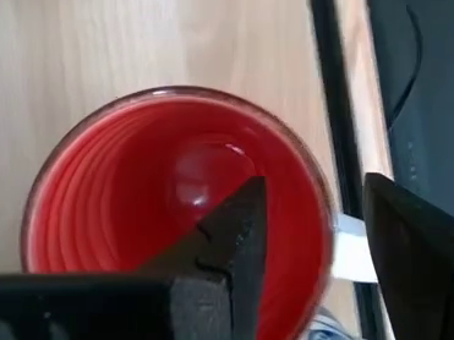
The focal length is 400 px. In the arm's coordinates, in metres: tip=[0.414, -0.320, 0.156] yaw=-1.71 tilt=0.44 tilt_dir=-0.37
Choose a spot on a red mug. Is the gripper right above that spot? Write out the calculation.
Red mug: at (170, 213)
Spot straight below the gripper: (314, 188)
Gap right in the image ≈ -0.053 m
Gap up in the image ≈ -0.019 m
Image right, in the arm's axes = (cos(yaw), sin(yaw)) = (cos(-1.71), sin(-1.71)) = (-0.139, -0.990)
Image up, in the arm's axes = (-sin(yaw), cos(yaw)) = (0.990, -0.139)
Move = gap right × image right + gap up × image up = -0.053 × (-0.139, -0.990) + (-0.019) × (0.990, -0.139) = (-0.011, 0.055) m
Target = tip + move = (0.414, -0.320) + (-0.011, 0.055) = (0.403, -0.265) m
Distance to move = √((-0.011)² + 0.055²) = 0.056 m
Lined up (within 0.02 m)? 0.056 ≥ 0.02, so no
